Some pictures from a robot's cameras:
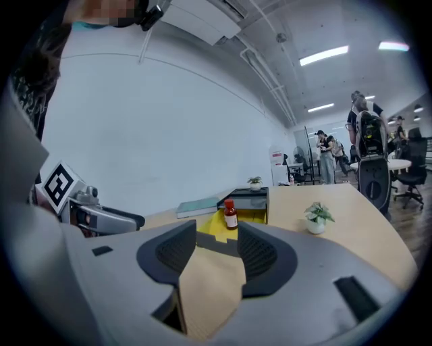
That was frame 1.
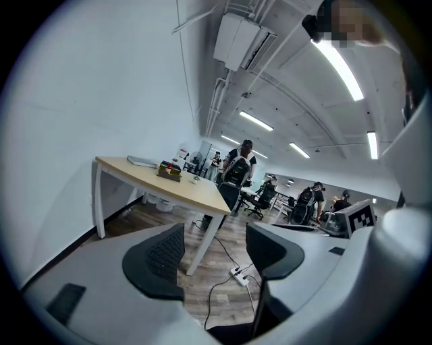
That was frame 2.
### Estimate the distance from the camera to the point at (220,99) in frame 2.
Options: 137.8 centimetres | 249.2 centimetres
249.2 centimetres

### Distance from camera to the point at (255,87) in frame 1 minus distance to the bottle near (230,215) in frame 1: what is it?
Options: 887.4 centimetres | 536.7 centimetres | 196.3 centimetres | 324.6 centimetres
196.3 centimetres

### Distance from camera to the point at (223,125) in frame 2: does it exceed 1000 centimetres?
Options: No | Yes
No

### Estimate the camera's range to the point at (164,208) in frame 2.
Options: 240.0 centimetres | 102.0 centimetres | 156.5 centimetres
156.5 centimetres

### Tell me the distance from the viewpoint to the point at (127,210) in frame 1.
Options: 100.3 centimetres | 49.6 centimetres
49.6 centimetres

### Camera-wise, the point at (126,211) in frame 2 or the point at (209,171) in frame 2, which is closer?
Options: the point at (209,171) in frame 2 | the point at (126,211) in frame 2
the point at (126,211) in frame 2

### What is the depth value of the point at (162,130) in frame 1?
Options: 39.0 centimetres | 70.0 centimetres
70.0 centimetres

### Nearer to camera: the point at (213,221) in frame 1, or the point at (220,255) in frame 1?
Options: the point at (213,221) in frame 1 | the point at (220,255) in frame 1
the point at (220,255) in frame 1

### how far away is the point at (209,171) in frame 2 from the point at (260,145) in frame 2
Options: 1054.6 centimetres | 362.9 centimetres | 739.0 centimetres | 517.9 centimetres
362.9 centimetres

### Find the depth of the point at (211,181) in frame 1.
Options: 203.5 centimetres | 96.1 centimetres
96.1 centimetres

